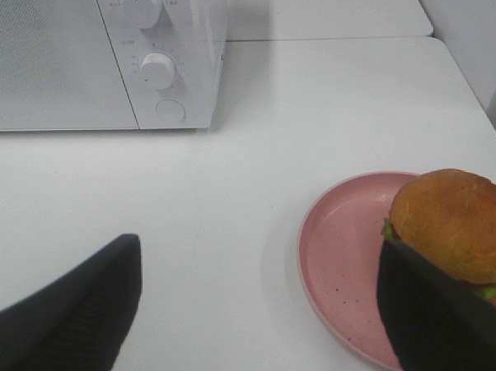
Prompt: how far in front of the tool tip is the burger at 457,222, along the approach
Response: About 17.7 centimetres.

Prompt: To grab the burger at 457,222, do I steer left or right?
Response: Right.

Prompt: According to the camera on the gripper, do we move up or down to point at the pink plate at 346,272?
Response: Down.

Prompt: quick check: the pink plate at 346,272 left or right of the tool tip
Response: Right.

